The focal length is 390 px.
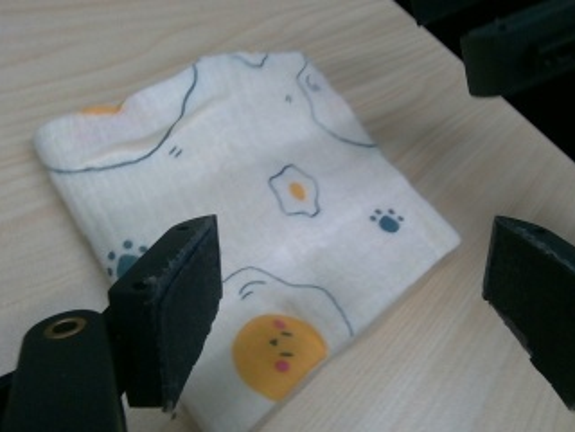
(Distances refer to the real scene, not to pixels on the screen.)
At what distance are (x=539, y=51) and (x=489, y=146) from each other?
198 millimetres

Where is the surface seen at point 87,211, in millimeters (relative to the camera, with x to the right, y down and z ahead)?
(-74, -2, 151)

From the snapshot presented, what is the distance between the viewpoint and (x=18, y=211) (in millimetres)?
157

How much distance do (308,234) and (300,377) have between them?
0.060 m

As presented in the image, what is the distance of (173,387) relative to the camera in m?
0.068

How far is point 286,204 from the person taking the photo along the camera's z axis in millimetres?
179

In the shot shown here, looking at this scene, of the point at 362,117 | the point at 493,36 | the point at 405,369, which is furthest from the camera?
the point at 362,117

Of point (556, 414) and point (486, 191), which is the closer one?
point (556, 414)

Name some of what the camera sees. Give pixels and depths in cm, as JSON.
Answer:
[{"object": "cloth", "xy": [254, 207], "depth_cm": 17.3}]

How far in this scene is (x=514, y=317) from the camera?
0.083 m

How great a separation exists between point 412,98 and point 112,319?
279 mm

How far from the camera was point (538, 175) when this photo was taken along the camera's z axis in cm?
29.1

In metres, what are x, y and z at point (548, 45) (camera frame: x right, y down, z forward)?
(0.079, -0.051, 0.111)

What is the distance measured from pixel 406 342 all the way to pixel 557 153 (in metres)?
0.255

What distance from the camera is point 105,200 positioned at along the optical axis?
15.3cm

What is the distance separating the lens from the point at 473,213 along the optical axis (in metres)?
0.242

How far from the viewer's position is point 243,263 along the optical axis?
161 millimetres
